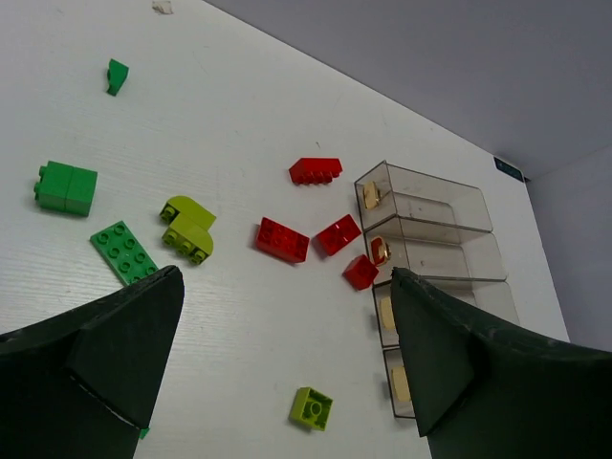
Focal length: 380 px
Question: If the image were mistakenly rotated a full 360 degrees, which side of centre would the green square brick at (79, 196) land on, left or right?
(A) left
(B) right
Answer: A

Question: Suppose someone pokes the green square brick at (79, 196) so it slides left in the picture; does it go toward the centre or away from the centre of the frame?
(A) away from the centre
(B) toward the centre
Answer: A

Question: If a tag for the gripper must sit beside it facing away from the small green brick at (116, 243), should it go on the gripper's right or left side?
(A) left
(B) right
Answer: B

